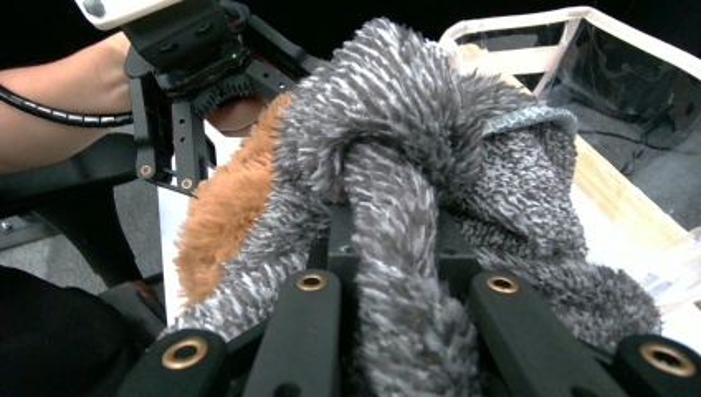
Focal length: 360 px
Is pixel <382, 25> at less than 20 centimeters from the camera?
Yes
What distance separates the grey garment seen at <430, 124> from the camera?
Approximately 8.2 centimeters
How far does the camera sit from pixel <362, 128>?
Approximately 8.2 centimeters
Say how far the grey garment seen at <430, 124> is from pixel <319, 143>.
Approximately 2.6 centimeters
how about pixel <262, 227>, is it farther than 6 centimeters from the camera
Yes
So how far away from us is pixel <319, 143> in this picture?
Approximately 8.5 centimeters
